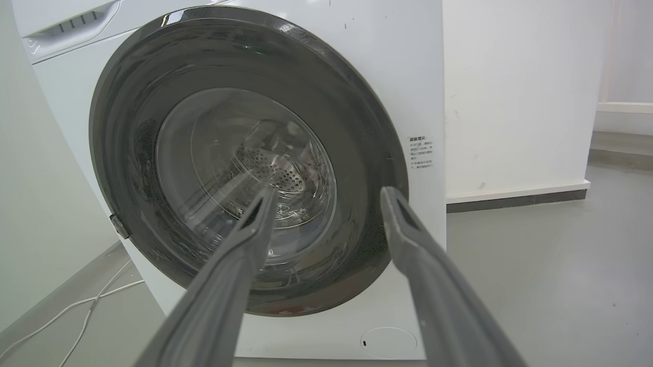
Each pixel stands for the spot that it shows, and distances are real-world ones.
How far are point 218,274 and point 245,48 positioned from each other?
30.0 cm

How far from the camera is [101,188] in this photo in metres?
0.430

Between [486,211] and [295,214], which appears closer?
[295,214]

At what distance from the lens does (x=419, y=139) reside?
0.345 m

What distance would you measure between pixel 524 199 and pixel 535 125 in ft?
0.917

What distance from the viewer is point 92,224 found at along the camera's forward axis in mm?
1192

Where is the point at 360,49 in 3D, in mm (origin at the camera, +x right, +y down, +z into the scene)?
(40, -161, 310)

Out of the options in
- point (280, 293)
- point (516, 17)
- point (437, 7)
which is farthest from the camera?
point (516, 17)

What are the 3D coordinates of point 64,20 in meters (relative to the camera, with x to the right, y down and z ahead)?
(-0.393, -0.245, 0.364)

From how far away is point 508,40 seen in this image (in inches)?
28.88

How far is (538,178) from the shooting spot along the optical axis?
2.954ft

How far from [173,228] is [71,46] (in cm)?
32.4

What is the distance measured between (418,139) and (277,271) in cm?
33.1

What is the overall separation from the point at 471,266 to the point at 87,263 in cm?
161.0

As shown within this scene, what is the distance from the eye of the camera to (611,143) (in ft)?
3.795

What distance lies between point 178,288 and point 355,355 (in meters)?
0.409

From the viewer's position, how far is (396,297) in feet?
1.555

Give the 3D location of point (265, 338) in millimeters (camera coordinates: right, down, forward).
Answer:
(-140, 355, 597)

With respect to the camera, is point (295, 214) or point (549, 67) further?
point (549, 67)

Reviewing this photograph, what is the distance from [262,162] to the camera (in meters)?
0.462

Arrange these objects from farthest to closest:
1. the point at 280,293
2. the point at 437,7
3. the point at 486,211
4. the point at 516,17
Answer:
the point at 486,211, the point at 516,17, the point at 280,293, the point at 437,7

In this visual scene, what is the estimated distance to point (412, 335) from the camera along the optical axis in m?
0.510

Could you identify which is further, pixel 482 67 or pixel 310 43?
pixel 482 67
